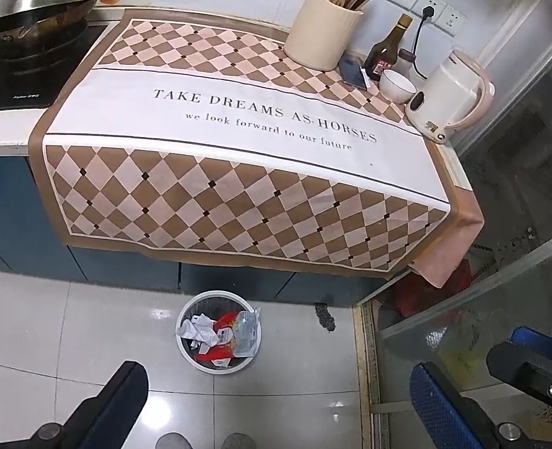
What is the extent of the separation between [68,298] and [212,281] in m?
0.585

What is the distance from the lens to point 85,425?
0.067 meters

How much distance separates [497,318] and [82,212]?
1.070 meters

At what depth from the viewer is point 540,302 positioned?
57.6 cm

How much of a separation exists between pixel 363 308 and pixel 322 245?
0.738 metres

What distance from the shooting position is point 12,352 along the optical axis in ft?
2.641

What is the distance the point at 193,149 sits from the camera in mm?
512

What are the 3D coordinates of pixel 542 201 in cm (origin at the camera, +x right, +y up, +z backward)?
(70.6, 9.3, -62.7)

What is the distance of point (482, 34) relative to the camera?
754 millimetres

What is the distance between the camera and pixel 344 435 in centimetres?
103.9

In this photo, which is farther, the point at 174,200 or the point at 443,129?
the point at 443,129

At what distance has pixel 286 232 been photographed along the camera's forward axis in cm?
68.7

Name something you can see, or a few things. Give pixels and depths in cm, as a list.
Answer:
- white trash bin [219, 365]: 88.0 cm
- sauce bottle [389, 48]: 80.0 cm
- utensil holder [321, 35]: 71.2 cm
- bowl [398, 85]: 79.1 cm
- kettle [446, 103]: 69.3 cm
- checkered cloth [254, 167]: 54.3 cm

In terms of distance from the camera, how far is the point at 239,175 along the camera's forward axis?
549 mm

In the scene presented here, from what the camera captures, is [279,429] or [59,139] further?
[279,429]

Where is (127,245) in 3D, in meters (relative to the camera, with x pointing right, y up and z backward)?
(-0.343, -0.040, -0.679)

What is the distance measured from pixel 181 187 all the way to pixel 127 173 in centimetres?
10.3

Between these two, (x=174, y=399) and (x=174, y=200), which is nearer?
(x=174, y=200)
